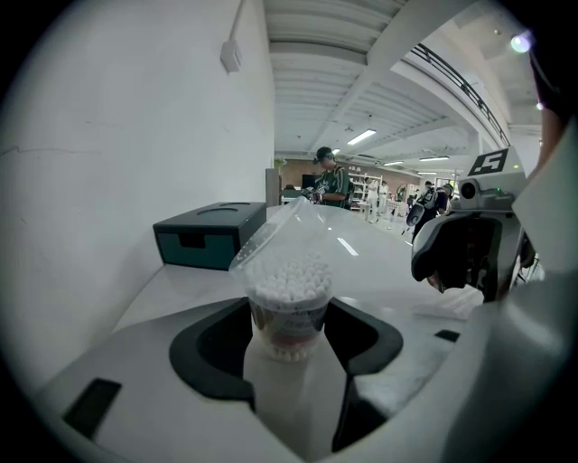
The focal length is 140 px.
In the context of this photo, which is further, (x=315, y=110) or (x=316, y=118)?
(x=316, y=118)

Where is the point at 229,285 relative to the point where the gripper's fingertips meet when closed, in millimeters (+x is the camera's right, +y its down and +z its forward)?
(-81, 15, 50)

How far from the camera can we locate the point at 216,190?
36.8 centimetres

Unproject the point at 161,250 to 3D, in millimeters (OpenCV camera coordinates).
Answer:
(-202, 30, 171)

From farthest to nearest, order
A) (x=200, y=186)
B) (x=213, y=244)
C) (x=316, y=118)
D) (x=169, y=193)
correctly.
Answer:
1. (x=316, y=118)
2. (x=200, y=186)
3. (x=169, y=193)
4. (x=213, y=244)

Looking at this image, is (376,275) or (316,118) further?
(316,118)

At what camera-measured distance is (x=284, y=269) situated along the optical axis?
0.241 ft

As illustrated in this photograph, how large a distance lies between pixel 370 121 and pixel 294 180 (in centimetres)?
252.1

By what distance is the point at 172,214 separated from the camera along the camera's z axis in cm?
20.5

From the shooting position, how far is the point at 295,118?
2.60 m

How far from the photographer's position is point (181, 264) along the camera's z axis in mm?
180

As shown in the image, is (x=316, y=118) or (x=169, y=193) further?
(x=316, y=118)

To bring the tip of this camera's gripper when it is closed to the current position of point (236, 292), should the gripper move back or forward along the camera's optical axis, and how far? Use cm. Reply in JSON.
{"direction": "forward", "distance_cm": 3.9}

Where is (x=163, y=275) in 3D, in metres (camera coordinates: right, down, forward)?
(-0.185, 0.066, 0.157)

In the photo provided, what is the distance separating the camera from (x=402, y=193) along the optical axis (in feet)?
12.05

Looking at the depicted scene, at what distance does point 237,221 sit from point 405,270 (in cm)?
28.6

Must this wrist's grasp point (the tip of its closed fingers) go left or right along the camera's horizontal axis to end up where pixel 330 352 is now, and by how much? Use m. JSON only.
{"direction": "right", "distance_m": 0.027}

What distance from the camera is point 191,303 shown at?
12.3cm

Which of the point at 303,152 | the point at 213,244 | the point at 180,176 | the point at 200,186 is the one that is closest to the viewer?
the point at 213,244

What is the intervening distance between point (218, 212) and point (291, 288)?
0.24m

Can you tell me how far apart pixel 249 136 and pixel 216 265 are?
75.9cm

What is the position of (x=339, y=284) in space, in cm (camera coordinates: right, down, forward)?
(6.9, 7.1, 16.9)

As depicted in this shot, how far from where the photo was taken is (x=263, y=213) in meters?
0.33

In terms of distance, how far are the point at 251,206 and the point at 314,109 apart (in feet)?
10.41

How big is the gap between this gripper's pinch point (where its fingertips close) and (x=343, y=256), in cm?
16.3

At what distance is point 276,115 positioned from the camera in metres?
2.47

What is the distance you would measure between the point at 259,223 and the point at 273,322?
0.798 ft
